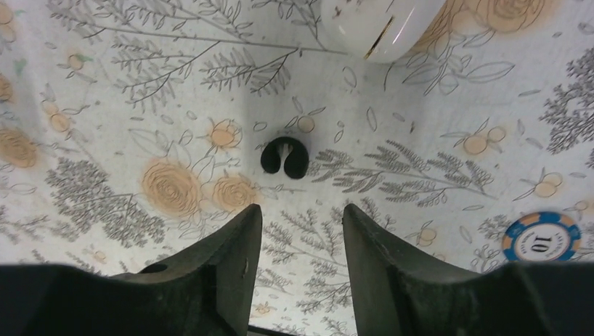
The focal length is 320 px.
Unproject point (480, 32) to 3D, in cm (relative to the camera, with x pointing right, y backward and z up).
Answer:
(8.4, -14.1, 6.2)

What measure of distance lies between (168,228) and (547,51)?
0.773ft

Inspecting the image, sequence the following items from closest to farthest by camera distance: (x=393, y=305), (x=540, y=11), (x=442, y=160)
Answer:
(x=393, y=305) → (x=540, y=11) → (x=442, y=160)

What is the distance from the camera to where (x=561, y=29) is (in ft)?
0.44

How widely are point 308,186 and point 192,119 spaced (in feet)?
0.25

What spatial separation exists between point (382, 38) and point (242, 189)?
0.379 ft

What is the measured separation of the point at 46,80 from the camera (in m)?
0.18

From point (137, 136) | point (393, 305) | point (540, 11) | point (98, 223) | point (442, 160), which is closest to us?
point (393, 305)

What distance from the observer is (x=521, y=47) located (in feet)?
0.46

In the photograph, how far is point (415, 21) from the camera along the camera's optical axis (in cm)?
12.4

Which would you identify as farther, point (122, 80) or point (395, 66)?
point (122, 80)

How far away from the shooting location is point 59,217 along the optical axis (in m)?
0.23

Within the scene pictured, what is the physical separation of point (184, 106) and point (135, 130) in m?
0.04

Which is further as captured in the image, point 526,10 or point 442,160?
point 442,160

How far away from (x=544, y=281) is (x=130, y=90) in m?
0.20

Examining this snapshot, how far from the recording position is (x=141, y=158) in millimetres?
195

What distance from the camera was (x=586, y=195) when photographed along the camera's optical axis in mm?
163

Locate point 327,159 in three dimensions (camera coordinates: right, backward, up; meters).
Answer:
(0.017, -0.177, 0.005)

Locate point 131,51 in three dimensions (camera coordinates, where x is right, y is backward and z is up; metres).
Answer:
(-0.088, -0.169, 0.062)

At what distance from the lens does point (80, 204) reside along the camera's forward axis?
218 millimetres

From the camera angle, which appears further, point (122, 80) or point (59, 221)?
point (59, 221)

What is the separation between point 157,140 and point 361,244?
0.468 ft

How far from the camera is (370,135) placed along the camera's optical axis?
168 millimetres
